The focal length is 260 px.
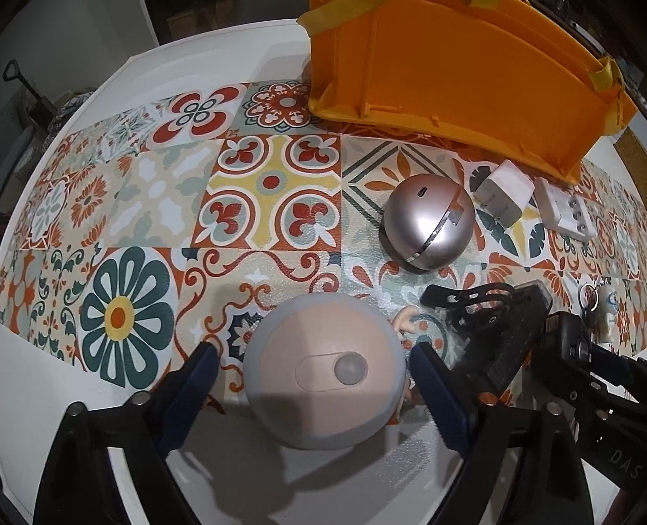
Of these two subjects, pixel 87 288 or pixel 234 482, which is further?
pixel 87 288

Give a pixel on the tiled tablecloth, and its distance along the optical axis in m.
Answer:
(273, 184), 0.166 m

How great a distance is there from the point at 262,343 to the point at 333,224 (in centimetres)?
8.3

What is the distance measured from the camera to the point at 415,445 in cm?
10.7

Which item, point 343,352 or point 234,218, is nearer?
point 343,352

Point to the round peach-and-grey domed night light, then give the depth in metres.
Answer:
[322,370], 0.092 metres

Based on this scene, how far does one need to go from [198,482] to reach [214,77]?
1.230 ft

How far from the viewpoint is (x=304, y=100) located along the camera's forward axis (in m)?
0.207

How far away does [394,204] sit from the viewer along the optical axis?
134 mm

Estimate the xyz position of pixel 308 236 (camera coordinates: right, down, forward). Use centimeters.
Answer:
(-0.9, -1.5, 15.0)

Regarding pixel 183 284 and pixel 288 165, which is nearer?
pixel 183 284

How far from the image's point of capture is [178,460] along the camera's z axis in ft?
0.321

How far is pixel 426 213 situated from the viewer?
0.126m

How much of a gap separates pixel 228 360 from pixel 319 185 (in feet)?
0.389

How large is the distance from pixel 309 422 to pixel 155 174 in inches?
8.07

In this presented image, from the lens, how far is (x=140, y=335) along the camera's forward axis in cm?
12.5

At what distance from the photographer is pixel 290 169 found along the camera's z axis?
17.0 centimetres

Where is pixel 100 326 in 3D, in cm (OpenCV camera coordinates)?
(-14.8, 4.1, 12.4)

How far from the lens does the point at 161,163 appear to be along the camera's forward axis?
0.177 meters
